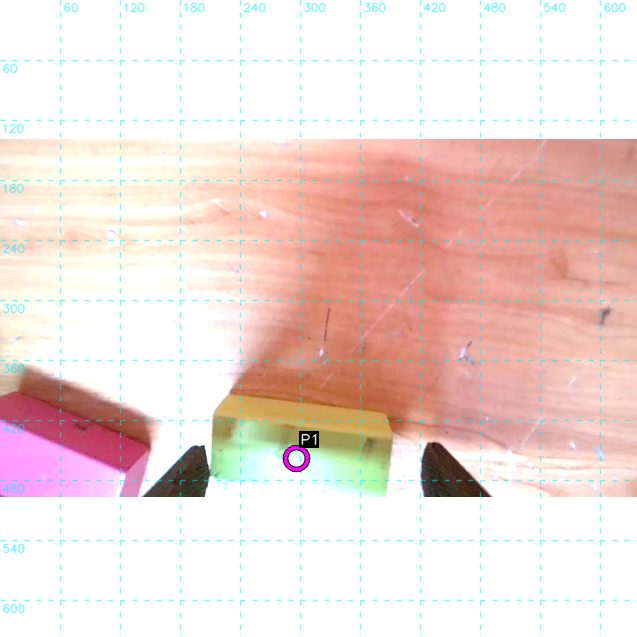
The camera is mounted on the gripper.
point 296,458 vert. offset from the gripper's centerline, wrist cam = up 0.6 centimetres
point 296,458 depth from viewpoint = 9.0 centimetres
